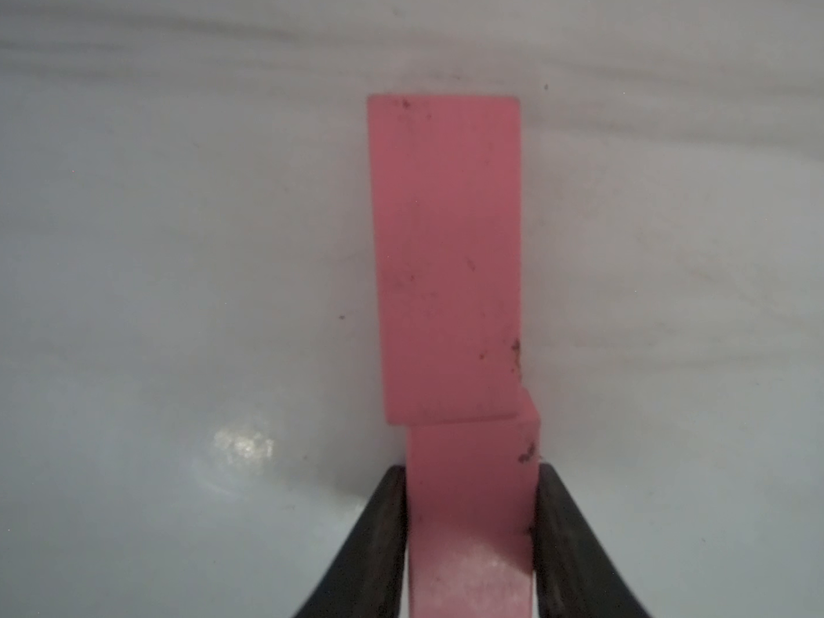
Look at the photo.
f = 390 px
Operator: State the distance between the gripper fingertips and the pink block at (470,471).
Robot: approx. 2.0 centimetres
